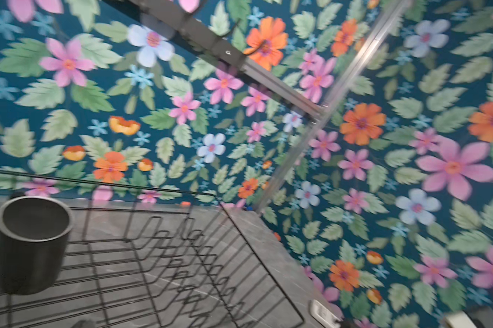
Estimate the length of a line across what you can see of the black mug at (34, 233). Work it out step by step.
Actual span: about 12.3 cm
Edge pixels: (34, 196), (34, 293)
Apparent span = 293 - 196 = 97 px
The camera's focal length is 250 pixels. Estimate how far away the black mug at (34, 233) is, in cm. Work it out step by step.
Distance = focal length * actual span / apparent span = 250 * 12.3 / 97 = 31.7 cm
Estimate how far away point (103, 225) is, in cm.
52.1
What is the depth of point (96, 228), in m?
0.51
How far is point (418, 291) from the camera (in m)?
0.64
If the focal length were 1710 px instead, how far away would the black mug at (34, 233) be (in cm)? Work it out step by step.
Distance = focal length * actual span / apparent span = 1710 * 12.3 / 97 = 216.8 cm
